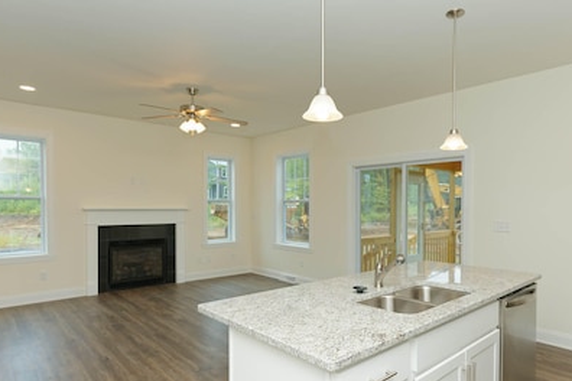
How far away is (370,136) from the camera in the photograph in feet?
17.9

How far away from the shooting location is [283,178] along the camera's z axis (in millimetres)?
7163

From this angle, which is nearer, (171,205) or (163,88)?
(163,88)

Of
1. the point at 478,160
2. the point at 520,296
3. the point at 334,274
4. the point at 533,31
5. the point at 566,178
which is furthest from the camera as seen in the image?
the point at 334,274

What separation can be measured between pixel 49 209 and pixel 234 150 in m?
3.09

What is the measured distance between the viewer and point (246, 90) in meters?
4.63

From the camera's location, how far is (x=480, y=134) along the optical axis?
4.17m

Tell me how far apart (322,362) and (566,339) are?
349cm

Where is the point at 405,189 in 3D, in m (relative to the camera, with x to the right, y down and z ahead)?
(1.60, 0.00, 4.99)

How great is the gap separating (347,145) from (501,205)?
2458mm

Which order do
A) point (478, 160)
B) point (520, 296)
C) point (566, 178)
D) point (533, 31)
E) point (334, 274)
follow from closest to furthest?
point (520, 296) < point (533, 31) < point (566, 178) < point (478, 160) < point (334, 274)

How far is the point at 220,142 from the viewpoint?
7.34 meters

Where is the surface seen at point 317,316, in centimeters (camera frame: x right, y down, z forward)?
(15, 57, 170)

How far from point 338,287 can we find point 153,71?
9.86 feet

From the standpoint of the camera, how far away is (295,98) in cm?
492

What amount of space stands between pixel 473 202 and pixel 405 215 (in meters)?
0.95

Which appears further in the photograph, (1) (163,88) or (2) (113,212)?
(2) (113,212)

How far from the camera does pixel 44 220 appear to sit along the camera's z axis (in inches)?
227

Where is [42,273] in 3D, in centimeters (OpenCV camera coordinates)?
(-333, 117, 568)

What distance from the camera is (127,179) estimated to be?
643 centimetres

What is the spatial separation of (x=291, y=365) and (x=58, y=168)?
5524 mm

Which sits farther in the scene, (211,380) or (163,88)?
(163,88)

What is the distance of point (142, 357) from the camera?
11.6 feet
